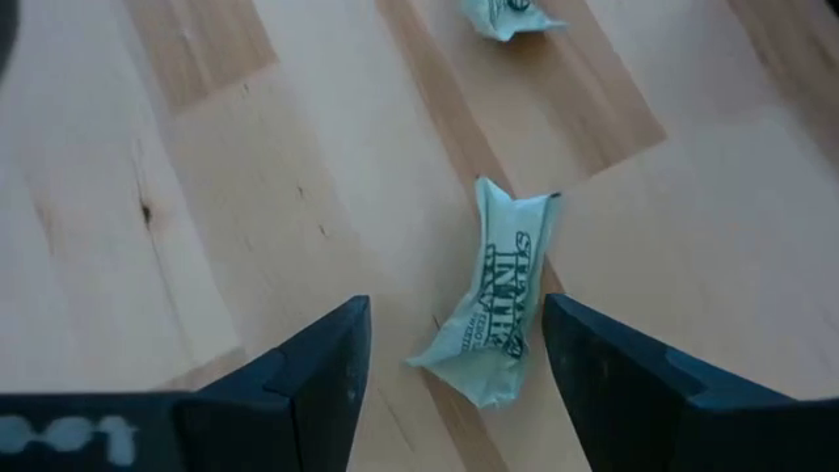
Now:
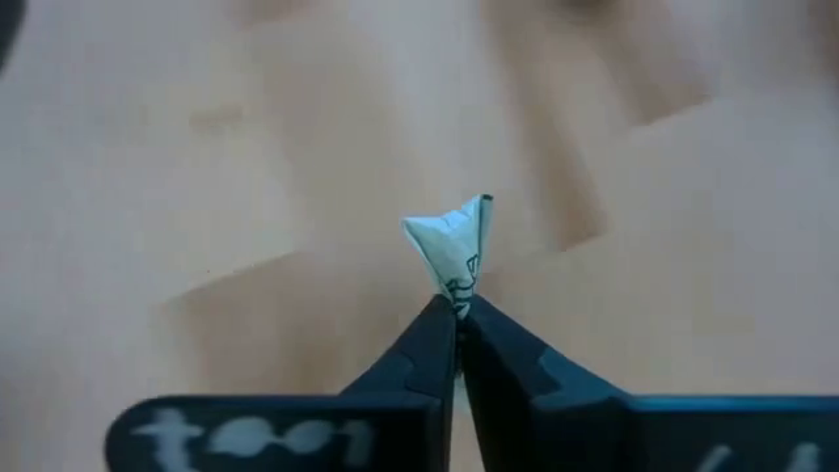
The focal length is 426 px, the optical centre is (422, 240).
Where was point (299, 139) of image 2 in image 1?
[239, 225]
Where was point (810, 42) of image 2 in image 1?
[753, 69]
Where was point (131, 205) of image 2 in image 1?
[72, 310]
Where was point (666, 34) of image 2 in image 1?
[604, 76]
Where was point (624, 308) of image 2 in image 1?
hidden
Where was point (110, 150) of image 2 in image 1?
[48, 255]
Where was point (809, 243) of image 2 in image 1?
[787, 279]
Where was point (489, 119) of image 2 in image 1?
[431, 184]
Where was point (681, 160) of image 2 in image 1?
[637, 205]
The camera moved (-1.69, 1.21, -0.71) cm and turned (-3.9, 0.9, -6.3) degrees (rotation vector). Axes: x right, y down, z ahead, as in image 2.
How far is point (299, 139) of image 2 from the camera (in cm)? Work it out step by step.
In image 1: (239, 225)
Lens distortion: small
Corrected for the turn = (239, 225) rotated by (3.9, -0.9, 6.3) degrees = (234, 175)
Shift in x = 234 − 299 = -65 px
Pixels from centre = 234 − 422 = -188 px
Depth = (focal length × move right − pixels from centre × move ahead) / shift = (426 × (-1.69) − (-188) × (-0.71)) / (-65) = (-719.94 − 133.48) / (-65) = -853.42 / (-65) = 13.1 cm
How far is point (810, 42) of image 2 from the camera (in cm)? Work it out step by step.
In image 1: (753, 69)
Lens distortion: small
Corrected for the turn = (753, 69) rotated by (3.9, -0.9, 6.3) degrees = (770, 75)
Shift in x = 770 − 810 = -40 px
Pixels from centre = 770 − 422 = 348 px
Depth = (focal length × move right − pixels from centre × move ahead) / shift = (426 × (-1.69) − 348 × (-0.71)) / (-40) = (-719.94 − (-247.08)) / (-40) = -472.86 / (-40) = 11.8 cm
